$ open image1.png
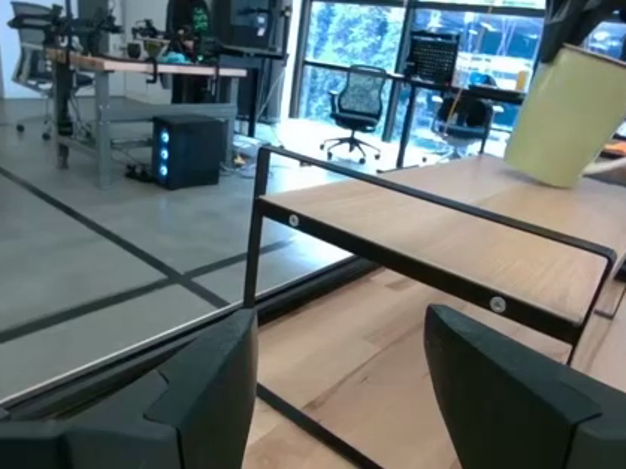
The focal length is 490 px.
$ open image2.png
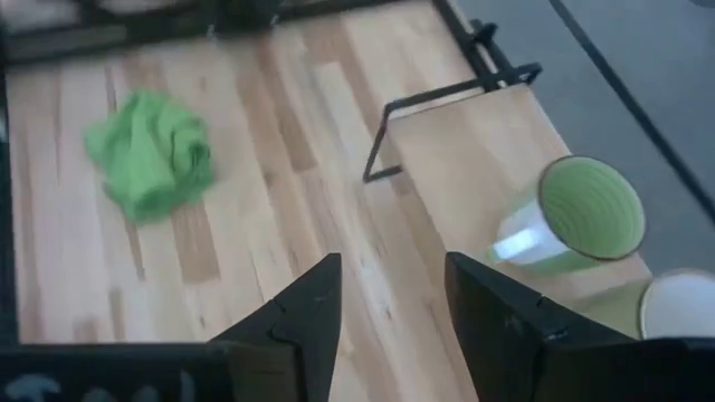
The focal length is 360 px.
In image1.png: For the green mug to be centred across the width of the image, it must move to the left.
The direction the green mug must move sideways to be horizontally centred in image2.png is left.
